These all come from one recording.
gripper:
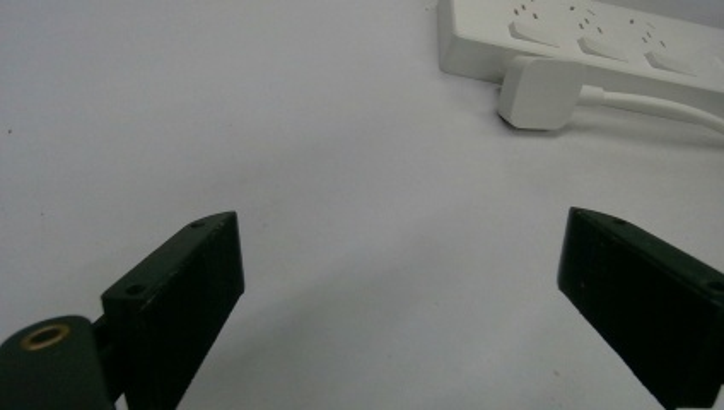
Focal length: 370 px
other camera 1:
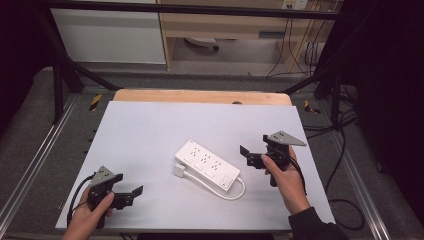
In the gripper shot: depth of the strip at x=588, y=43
It's 221 mm away.
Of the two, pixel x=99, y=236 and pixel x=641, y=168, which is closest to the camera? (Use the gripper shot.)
That's pixel x=99, y=236.
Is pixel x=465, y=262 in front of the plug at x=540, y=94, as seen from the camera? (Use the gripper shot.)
yes
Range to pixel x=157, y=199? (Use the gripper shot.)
The depth is 144 mm.
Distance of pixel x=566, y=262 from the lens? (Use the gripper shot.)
Approximately 90 mm.
